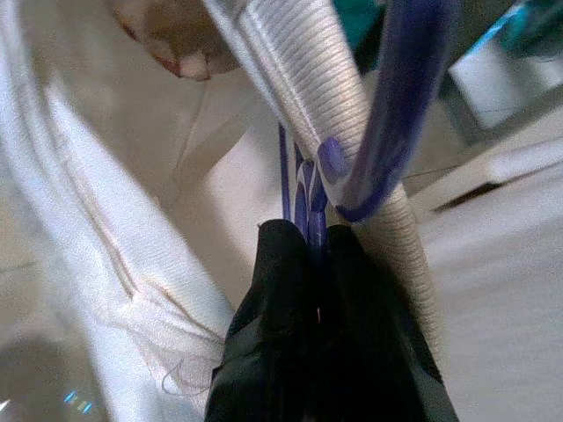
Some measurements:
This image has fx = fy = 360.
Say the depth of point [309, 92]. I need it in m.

0.071 m

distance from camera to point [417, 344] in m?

0.064 m

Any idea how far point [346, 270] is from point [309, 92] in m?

0.037 m

